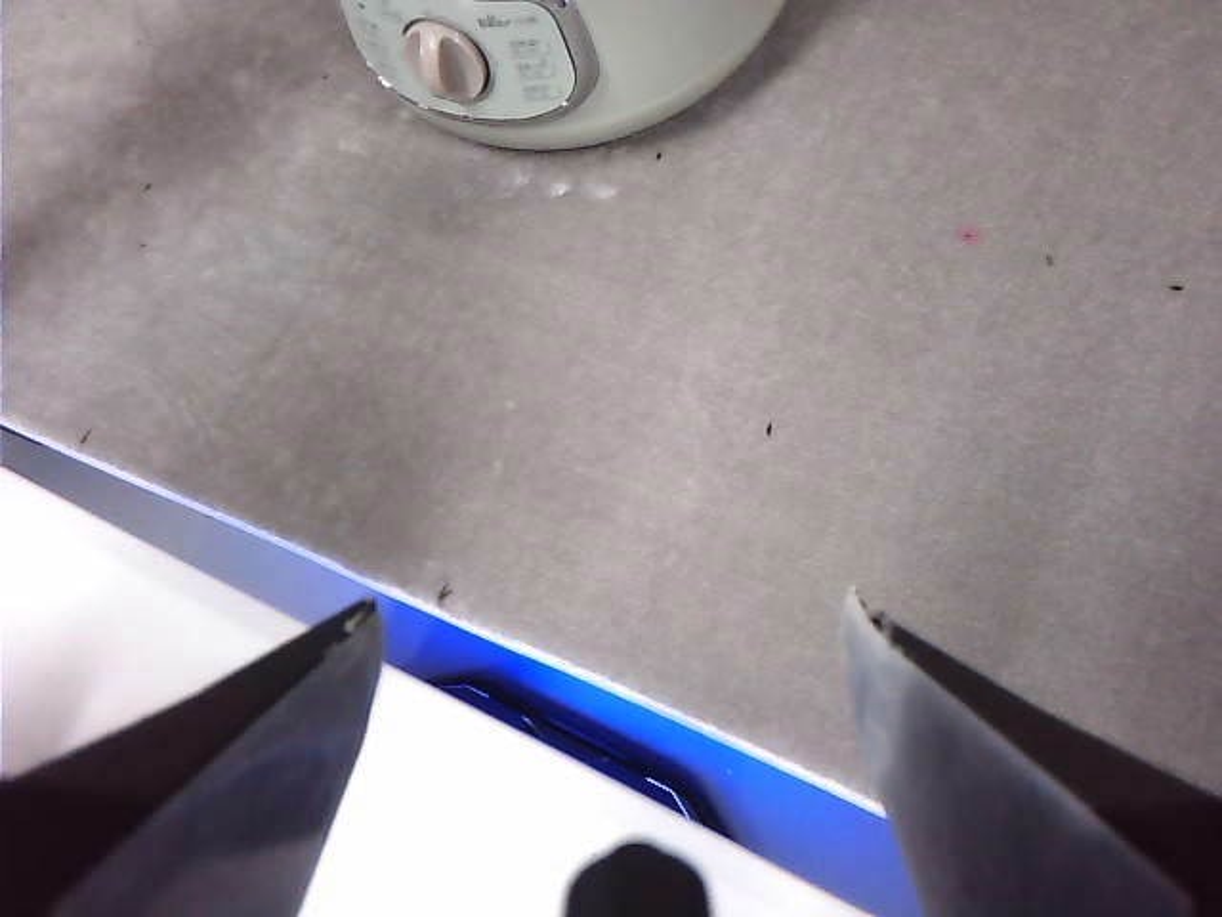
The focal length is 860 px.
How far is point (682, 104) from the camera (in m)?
0.427
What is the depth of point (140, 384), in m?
0.444
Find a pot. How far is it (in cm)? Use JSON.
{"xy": [650, 58], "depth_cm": 39.1}
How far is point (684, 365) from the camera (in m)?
0.400
